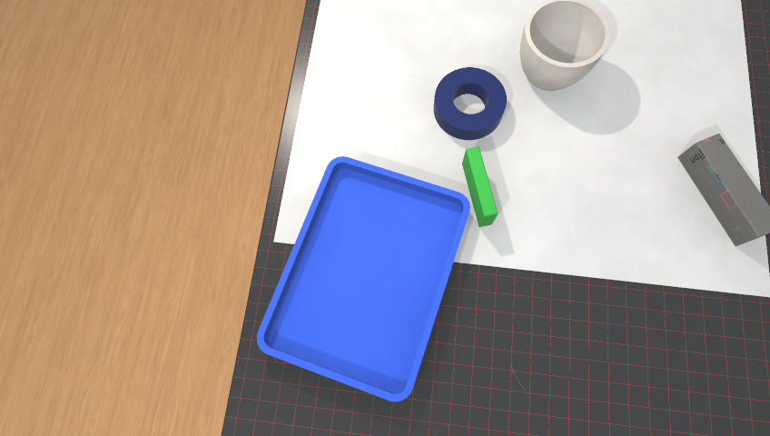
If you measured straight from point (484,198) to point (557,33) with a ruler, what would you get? 7.4 in.
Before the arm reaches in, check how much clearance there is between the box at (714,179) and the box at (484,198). 7.0 in.
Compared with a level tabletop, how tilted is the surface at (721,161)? 0 deg.
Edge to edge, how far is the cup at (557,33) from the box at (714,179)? 4.2 in.
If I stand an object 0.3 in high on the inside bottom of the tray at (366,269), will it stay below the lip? Yep.
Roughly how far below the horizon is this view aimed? 73 deg.
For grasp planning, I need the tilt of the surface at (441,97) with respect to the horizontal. 0 deg.
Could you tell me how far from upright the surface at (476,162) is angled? 89 deg.
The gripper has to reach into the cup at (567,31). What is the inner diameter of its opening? 2.5 in.
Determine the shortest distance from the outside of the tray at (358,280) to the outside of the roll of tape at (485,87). 2.3 in.
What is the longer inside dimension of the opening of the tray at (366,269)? 6.6 in.
